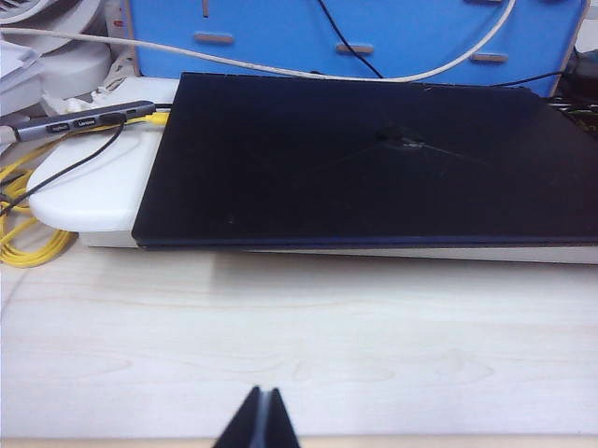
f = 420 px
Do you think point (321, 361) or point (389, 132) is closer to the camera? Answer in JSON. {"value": "point (321, 361)"}
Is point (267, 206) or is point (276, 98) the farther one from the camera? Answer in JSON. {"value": "point (276, 98)"}
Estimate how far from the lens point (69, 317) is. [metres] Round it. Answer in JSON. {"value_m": 0.26}
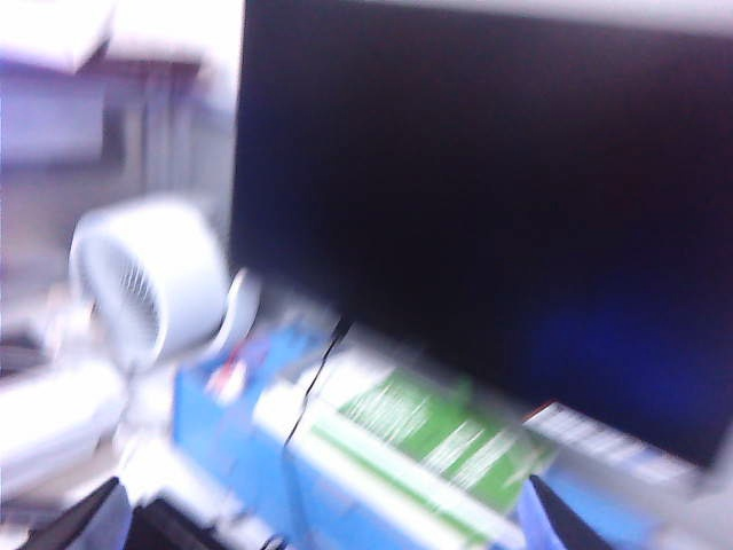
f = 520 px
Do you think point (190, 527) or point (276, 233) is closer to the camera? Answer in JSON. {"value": "point (190, 527)"}
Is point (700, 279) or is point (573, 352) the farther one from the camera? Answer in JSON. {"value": "point (573, 352)"}
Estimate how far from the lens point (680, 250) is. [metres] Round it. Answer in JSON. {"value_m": 0.37}
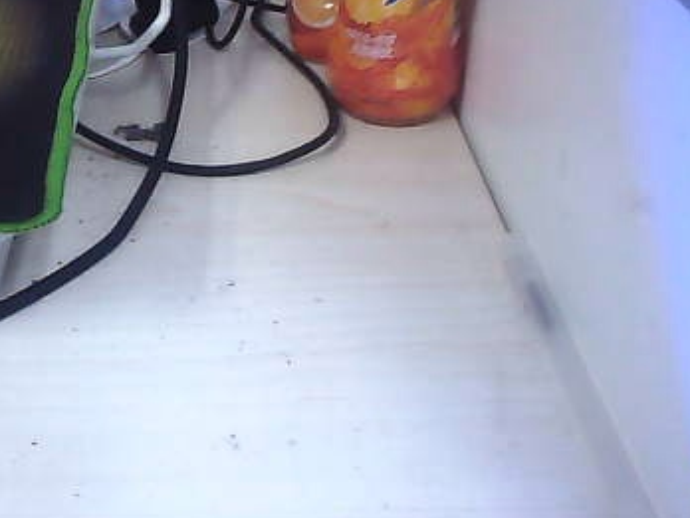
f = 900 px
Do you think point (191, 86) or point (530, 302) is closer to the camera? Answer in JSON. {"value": "point (530, 302)"}
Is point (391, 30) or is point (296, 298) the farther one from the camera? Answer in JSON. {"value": "point (391, 30)"}
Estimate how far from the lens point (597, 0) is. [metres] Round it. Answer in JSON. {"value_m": 0.31}
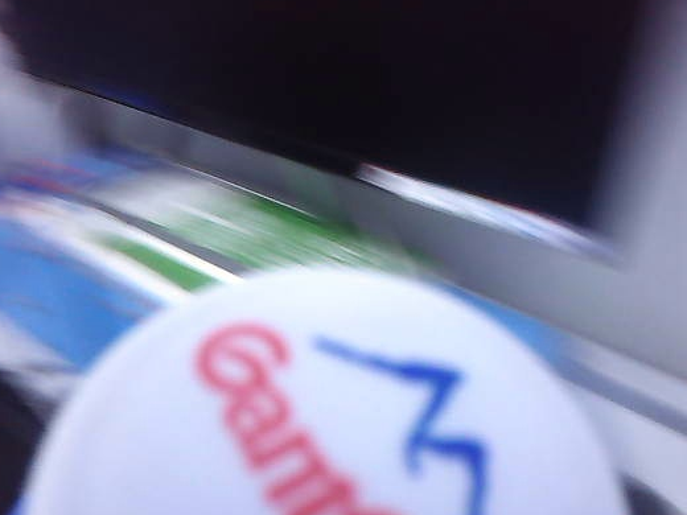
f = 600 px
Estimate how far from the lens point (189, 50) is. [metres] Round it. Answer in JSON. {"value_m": 0.44}
